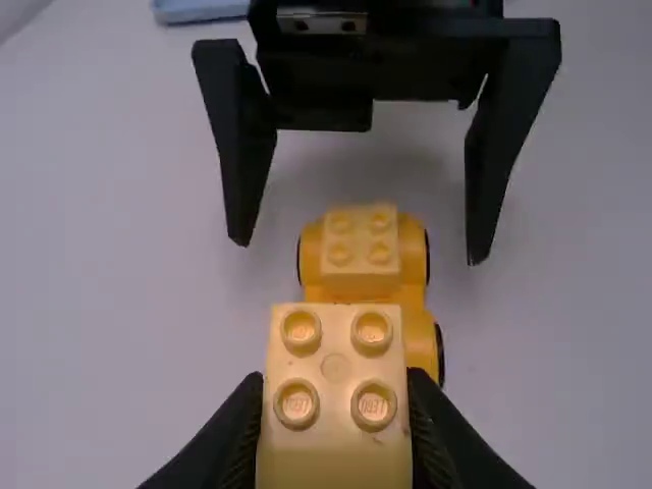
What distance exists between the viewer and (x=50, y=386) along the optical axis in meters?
0.182

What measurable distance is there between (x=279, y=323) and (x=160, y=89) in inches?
12.37

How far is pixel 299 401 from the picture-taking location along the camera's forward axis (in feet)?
0.280

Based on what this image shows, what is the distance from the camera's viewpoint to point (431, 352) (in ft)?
0.466

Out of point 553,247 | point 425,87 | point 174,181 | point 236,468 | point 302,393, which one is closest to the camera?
point 236,468

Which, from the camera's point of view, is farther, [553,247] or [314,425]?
[553,247]

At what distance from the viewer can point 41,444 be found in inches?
6.56

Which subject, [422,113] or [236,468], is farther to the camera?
[422,113]

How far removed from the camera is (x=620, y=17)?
322 mm

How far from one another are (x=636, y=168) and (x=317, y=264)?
19.4cm

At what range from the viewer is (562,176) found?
0.744 feet

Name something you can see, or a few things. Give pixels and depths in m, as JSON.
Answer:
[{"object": "pale yellow brick", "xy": [334, 447], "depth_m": 0.081}]

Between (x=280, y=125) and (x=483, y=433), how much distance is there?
0.554 ft

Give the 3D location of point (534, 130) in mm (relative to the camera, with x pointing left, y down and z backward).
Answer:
(-128, -75, -253)

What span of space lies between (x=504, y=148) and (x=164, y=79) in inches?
12.14

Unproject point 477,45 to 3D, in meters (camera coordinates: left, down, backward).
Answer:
(-0.052, -0.074, -0.144)

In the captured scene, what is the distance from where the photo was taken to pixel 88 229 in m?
0.241

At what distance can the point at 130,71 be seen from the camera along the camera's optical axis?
35.7 centimetres
